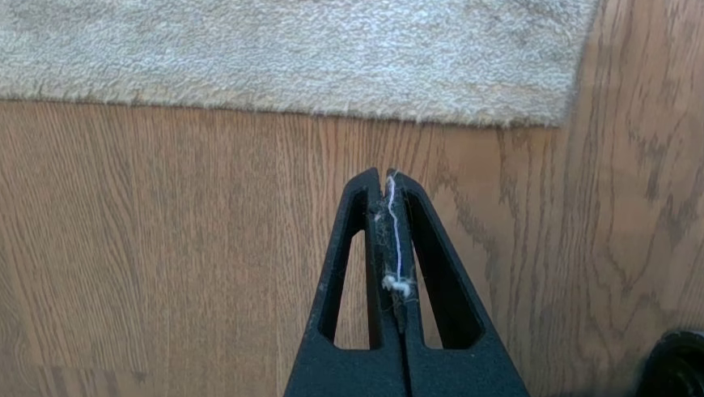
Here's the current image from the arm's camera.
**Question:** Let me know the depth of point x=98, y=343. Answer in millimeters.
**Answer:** It's 524 mm away.

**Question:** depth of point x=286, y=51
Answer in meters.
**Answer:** About 0.40 m from the camera.

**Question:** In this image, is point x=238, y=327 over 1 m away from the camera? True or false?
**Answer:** False.

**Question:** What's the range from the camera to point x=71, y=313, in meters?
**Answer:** I'd say 0.51 m.

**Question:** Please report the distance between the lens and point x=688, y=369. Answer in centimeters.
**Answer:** Its depth is about 45 cm.

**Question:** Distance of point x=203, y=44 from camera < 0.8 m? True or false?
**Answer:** True.

